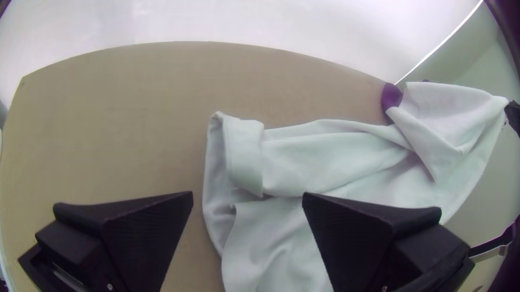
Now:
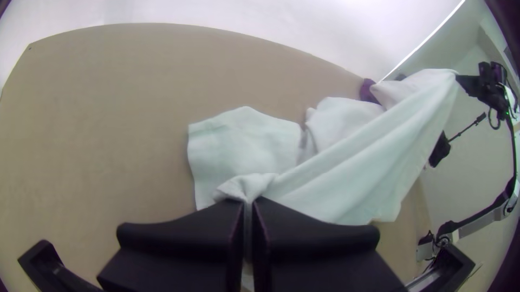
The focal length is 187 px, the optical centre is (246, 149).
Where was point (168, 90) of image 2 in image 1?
[159, 138]
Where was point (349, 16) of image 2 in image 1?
[368, 14]
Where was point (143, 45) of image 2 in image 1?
[131, 77]
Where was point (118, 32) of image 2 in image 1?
[105, 60]
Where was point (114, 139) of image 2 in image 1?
hidden
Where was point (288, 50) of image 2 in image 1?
[301, 59]
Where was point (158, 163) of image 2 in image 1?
hidden
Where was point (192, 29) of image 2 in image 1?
[187, 46]
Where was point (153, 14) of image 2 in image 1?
[147, 25]
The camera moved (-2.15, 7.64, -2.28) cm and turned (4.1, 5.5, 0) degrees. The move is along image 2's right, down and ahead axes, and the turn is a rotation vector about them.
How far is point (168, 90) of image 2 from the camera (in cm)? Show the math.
Same point in image 1: (159, 138)
Lens distortion: too large to triangulate
Depth ≈ 21.4 cm
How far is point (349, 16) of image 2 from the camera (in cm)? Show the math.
Same point in image 1: (368, 14)
Lens distortion: too large to triangulate
Depth ≈ 45.6 cm
